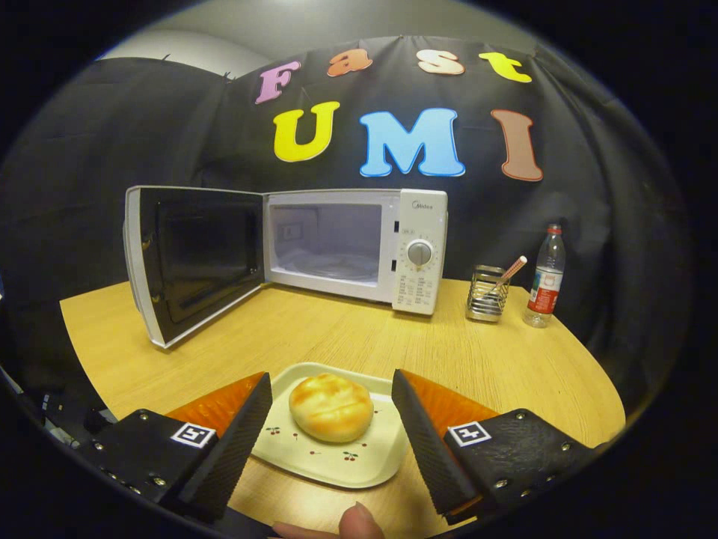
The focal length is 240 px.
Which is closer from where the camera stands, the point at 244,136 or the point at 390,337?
the point at 390,337

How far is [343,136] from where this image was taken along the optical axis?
73.8 cm

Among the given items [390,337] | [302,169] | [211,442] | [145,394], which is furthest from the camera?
[302,169]

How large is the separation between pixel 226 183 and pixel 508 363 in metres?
1.20

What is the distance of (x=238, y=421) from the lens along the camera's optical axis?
7.3 cm

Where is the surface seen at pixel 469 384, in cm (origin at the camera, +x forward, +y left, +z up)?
(24.9, -14.0, -15.8)

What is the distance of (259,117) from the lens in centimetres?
83.3

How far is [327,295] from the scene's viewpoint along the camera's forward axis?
0.53 metres

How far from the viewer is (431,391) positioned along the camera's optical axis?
0.358 feet

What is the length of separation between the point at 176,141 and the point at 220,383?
3.982 feet

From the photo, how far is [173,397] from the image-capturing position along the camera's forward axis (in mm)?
173

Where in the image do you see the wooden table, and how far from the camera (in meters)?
(523, 366), 0.266 meters

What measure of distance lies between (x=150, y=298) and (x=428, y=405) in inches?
11.92

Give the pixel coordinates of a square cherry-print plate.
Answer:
(366,463)

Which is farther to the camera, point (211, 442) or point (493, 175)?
point (493, 175)

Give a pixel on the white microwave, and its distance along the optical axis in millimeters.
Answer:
[355,247], 716 millimeters

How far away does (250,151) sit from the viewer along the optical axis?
2.858 ft

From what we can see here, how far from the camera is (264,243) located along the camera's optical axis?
0.52m

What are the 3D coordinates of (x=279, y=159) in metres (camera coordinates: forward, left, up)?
(0.841, 0.301, 0.505)

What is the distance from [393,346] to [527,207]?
2.101 ft
